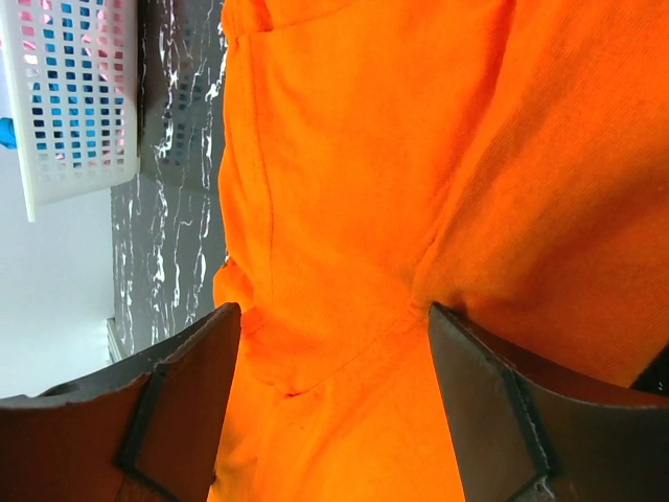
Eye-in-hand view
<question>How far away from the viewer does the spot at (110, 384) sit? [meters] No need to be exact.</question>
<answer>The depth is 0.07 m.</answer>
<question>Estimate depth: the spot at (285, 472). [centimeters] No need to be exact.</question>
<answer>About 22 cm.</answer>
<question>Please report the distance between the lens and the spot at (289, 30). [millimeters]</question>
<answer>Looks like 184 mm.</answer>
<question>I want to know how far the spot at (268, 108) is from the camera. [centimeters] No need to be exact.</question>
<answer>Estimated at 20 cm.</answer>
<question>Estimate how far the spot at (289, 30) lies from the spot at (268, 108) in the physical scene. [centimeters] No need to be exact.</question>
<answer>Roughly 4 cm in a straight line.</answer>
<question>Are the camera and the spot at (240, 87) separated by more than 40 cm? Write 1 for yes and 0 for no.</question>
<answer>0</answer>
